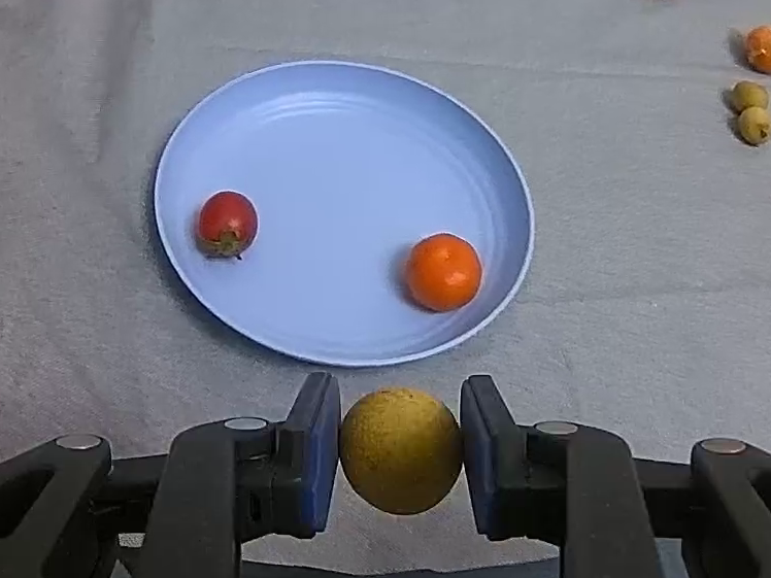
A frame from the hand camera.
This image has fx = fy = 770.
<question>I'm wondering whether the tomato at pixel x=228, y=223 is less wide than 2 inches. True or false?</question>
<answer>True.</answer>
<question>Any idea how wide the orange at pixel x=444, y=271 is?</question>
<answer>1.5 inches.</answer>
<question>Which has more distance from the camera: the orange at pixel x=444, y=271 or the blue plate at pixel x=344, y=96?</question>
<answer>The blue plate.</answer>
